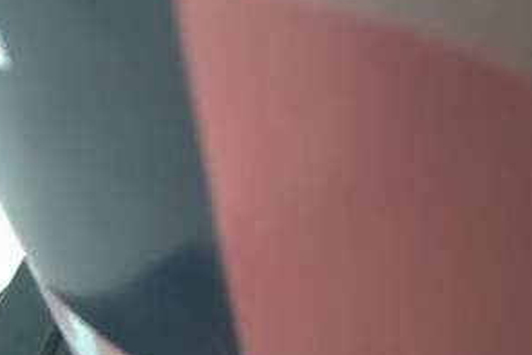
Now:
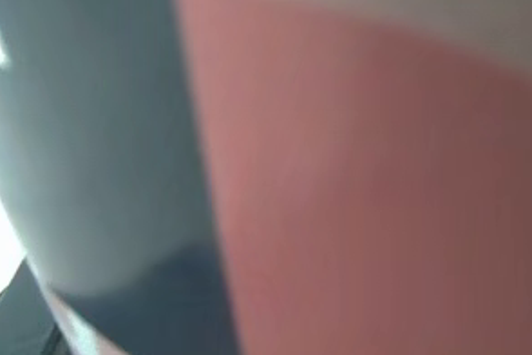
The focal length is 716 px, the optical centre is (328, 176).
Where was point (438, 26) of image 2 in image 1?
moved
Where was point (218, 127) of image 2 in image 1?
moved
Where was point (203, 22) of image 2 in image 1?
moved
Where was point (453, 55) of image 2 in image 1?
moved
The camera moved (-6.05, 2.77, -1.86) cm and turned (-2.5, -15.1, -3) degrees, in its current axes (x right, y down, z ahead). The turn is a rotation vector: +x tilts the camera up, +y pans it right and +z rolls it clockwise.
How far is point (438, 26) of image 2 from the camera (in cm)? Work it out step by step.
Match in image 1: it moved, so can't triangulate
Depth ~ 3.8 cm
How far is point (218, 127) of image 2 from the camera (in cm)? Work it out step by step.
Match in image 1: it moved, so can't triangulate
Depth ~ 4.3 cm
